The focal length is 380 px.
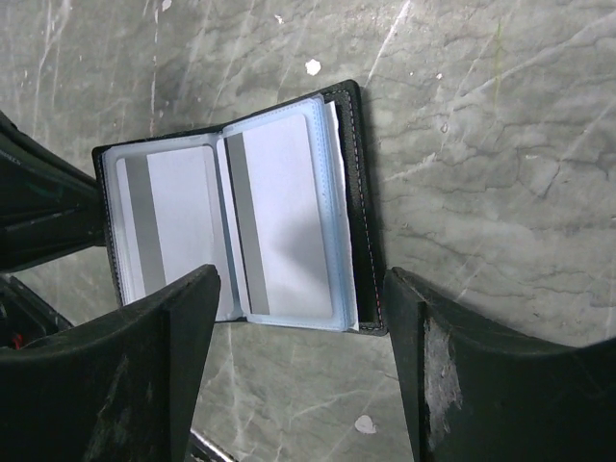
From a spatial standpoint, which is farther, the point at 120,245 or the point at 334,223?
the point at 120,245

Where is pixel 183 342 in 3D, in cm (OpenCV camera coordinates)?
(-3.8, 3.3, 10.8)

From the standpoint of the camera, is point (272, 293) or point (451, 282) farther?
point (272, 293)

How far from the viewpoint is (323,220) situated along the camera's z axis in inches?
6.01

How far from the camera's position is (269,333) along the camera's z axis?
197 millimetres

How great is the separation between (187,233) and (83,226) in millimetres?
65

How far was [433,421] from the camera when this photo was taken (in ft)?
0.29

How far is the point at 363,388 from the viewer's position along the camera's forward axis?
0.17 meters

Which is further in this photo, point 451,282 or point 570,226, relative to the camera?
point 451,282

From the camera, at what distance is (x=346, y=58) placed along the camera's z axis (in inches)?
6.01

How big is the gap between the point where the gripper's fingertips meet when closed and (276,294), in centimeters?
3.0

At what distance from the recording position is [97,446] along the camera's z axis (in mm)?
69

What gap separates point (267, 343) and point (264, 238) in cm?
6.2

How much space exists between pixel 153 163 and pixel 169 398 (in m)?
0.13

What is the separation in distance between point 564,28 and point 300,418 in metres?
0.19

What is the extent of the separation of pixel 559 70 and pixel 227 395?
22.3 centimetres

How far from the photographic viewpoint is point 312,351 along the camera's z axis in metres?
0.18

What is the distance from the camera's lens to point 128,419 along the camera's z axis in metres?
0.08

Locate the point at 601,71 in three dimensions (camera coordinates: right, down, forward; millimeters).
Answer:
(82, -45, 108)

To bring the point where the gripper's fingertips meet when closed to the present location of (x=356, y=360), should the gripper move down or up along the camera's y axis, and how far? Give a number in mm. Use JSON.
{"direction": "down", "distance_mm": 42}

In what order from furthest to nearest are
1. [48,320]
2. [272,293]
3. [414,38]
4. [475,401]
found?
[48,320]
[272,293]
[414,38]
[475,401]

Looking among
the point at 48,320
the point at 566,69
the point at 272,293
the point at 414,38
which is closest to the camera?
the point at 566,69

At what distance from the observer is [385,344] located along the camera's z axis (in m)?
0.16

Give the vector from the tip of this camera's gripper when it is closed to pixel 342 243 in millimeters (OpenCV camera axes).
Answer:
(14, -11, 2)

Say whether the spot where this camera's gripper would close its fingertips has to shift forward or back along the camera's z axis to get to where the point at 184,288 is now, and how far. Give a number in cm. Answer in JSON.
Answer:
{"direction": "back", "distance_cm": 3.0}

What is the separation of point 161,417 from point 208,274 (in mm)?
55

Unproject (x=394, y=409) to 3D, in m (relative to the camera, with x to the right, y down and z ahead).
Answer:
(0.034, 0.078, 0.161)
